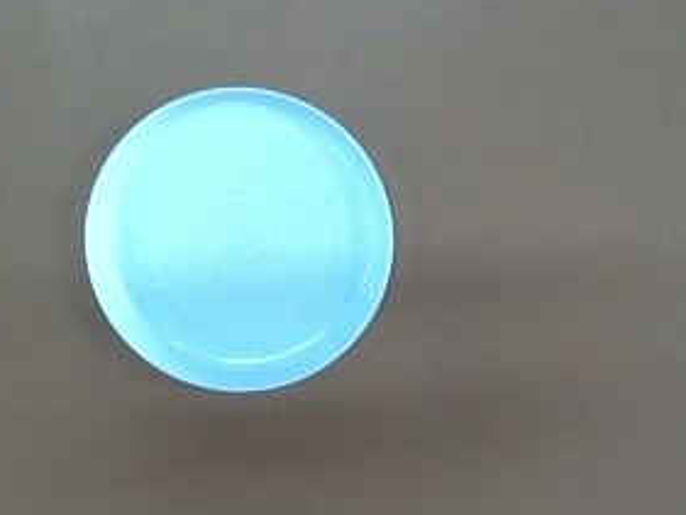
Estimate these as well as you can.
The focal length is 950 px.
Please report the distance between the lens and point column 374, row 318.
59.9cm.

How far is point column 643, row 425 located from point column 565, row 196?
16.3cm.

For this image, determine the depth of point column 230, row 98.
55.8cm.

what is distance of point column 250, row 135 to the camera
56.7cm.

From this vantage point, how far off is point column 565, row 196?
59.5cm.

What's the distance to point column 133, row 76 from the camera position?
56.2cm.

